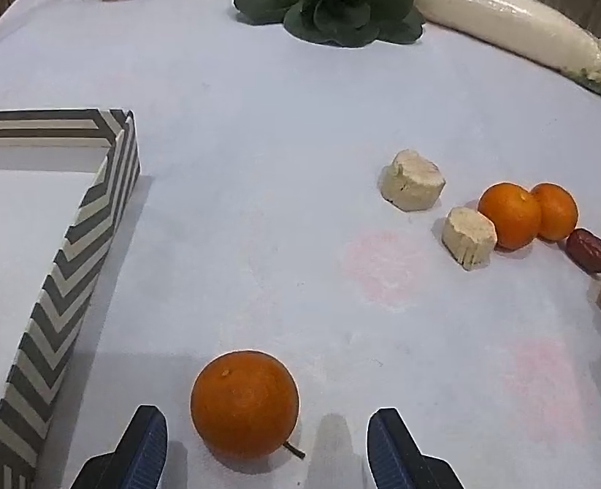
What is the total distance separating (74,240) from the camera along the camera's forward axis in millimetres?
133

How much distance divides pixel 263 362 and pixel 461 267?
0.382 feet

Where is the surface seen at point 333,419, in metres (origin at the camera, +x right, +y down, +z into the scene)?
(0.012, 0.058, 0.143)

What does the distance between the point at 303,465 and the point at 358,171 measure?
15.1 centimetres

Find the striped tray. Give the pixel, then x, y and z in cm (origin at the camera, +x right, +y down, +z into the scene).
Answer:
(67, 265), at (-7.3, 0.5, 12.8)

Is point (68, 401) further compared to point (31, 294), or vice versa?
point (31, 294)

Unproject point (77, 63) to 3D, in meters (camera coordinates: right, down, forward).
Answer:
(-0.156, -0.138, 0.280)

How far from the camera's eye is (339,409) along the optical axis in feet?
0.477

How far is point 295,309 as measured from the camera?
0.556ft

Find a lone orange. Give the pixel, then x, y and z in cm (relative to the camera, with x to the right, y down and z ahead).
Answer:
(244, 414), at (-1.5, 4.5, 11.3)

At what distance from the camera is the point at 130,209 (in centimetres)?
19.0

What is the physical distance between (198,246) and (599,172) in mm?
310

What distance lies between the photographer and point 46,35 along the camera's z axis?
0.315 metres

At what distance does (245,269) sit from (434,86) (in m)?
0.229

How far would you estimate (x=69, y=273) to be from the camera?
13.1 cm

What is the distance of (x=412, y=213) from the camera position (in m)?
0.218

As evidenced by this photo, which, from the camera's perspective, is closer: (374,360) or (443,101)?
(374,360)

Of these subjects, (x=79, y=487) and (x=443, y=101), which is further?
(x=443, y=101)

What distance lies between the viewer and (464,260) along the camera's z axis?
0.650 ft
